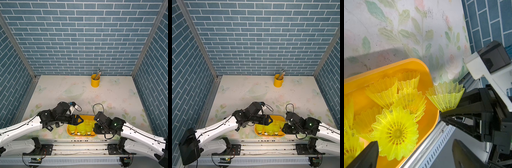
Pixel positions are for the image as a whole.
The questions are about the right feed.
Q: How far left/right must the TCP travel to sit in line with the held shuttlecock seen at (445,95)?
A: 2.3 inches to the right.
Q: What's the along-axis gap between the gripper tips and the held shuttlecock seen at (445,95)?
A: 3.8 inches forward.
